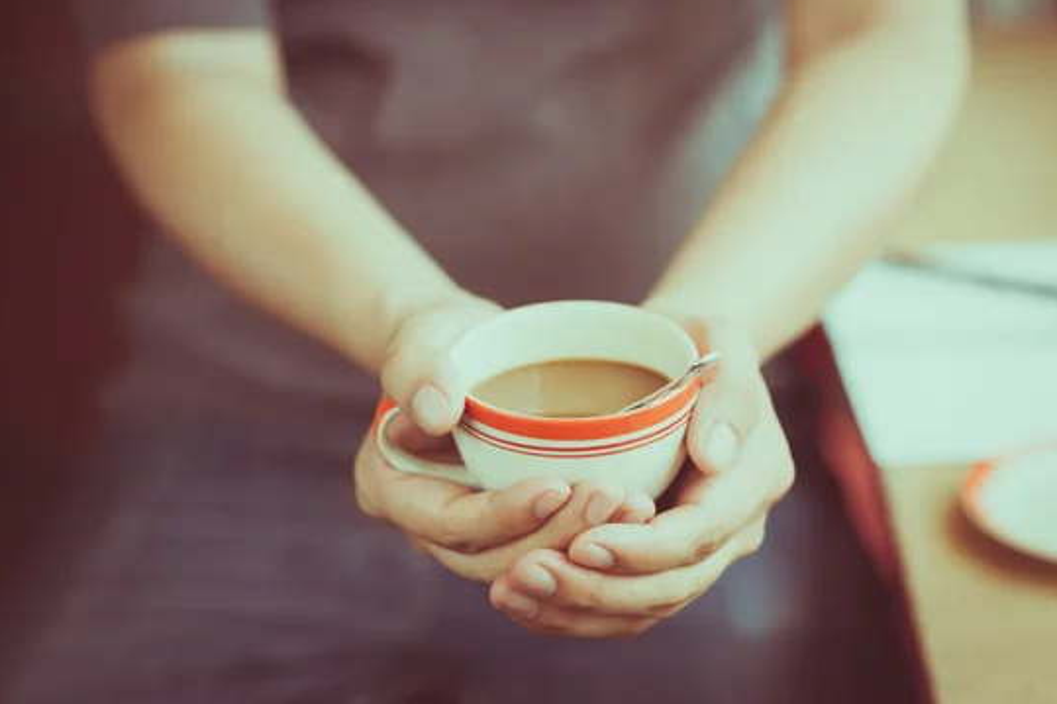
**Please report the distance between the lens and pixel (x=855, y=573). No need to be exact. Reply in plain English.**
Looking through the camera, pixel (x=855, y=573) is about 940 mm away.

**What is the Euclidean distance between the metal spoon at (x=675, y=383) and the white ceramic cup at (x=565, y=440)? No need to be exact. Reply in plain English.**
From the metal spoon at (x=675, y=383) to the white ceramic cup at (x=565, y=440) it is 45 mm.

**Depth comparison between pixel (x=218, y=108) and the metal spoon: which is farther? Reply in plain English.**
Of the two, pixel (x=218, y=108) and the metal spoon, the farther is pixel (x=218, y=108).

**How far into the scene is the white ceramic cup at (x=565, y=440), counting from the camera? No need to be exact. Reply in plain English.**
The distance between the camera and the white ceramic cup at (x=565, y=440) comes out to 693 mm.

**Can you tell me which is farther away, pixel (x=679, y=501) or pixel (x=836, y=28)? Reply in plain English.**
In this photo, of pixel (x=679, y=501) and pixel (x=836, y=28), the more distant one is pixel (x=836, y=28).

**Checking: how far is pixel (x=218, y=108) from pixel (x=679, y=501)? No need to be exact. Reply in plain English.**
Measured in 3D, the distance from pixel (x=218, y=108) to pixel (x=679, y=501) is 350 mm.

